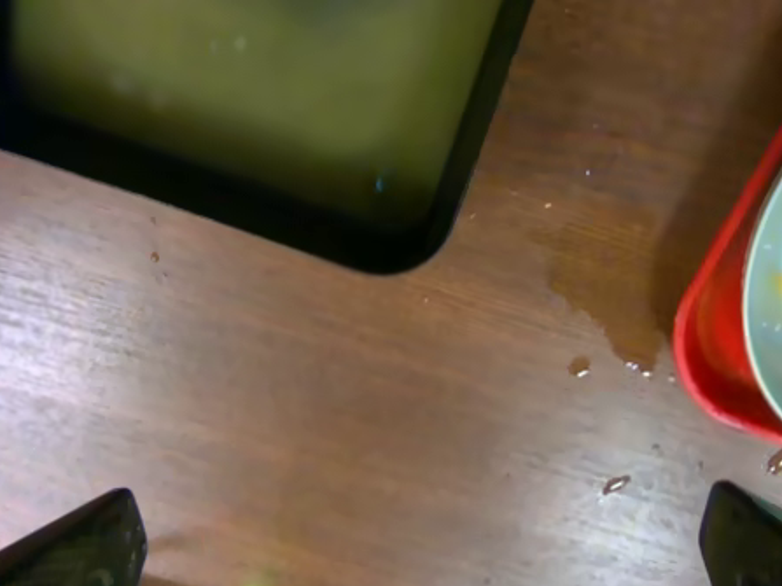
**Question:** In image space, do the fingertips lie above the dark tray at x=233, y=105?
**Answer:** nope

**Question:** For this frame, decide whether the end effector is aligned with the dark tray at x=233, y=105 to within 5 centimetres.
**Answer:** nope

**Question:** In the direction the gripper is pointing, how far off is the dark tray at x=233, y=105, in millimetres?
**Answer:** 160 millimetres

